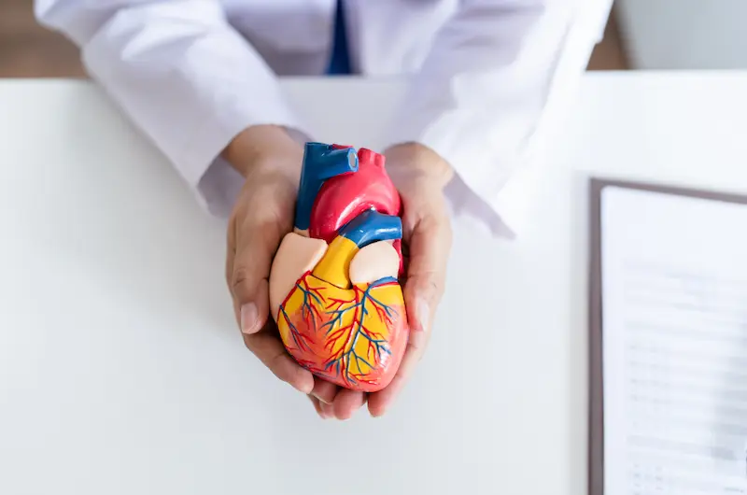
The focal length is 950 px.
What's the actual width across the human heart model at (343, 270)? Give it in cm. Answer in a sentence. To fit around the human heart model at (343, 270), the fingers should spread 7.1 cm.
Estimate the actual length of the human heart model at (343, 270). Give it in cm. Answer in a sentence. Based on the photo, the length of the human heart model at (343, 270) is estimated at 13.0 cm.
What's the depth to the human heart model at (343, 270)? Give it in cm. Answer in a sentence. From the viewpoint of this photo, the human heart model at (343, 270) is 50.9 cm away.
